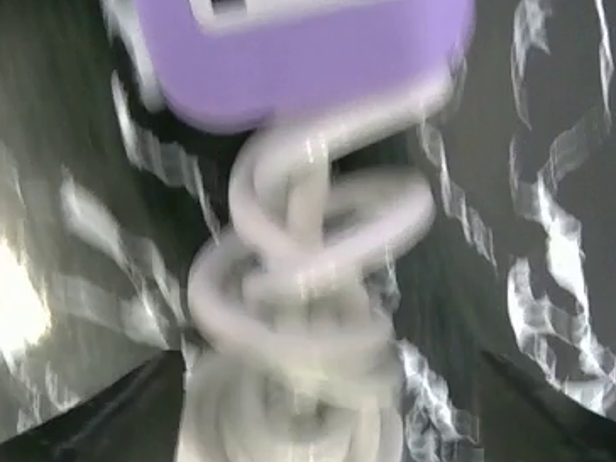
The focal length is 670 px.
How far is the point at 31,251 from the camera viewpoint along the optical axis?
163 millimetres

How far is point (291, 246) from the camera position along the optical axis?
0.131 m

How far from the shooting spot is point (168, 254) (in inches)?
6.70

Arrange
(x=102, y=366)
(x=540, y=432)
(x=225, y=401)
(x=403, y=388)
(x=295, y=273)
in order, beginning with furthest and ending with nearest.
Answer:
(x=403, y=388), (x=102, y=366), (x=225, y=401), (x=295, y=273), (x=540, y=432)

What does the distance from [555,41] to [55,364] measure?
154 mm

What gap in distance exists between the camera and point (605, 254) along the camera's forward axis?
196 millimetres

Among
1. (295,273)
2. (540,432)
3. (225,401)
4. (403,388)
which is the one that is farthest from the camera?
(403,388)

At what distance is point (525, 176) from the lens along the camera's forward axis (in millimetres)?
177

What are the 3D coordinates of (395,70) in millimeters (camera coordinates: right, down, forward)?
(15, -28, 116)

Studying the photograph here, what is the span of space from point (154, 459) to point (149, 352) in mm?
68

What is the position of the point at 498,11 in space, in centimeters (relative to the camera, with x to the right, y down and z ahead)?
(4.3, -5.0, 15.3)

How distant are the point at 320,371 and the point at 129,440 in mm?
45

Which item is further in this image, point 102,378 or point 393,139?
point 102,378

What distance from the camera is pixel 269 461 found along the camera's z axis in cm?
14.6

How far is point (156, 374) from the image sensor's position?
4.91 inches

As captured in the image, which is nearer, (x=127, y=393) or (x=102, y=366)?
(x=127, y=393)

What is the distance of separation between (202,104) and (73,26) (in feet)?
0.150

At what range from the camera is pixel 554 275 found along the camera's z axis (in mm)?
197

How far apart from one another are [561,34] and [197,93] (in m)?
0.094

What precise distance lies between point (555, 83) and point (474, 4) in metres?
0.031

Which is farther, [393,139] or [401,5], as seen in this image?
[393,139]

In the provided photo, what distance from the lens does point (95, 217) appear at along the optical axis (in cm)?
16.2

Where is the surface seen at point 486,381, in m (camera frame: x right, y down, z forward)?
(0.036, 0.030, 0.129)
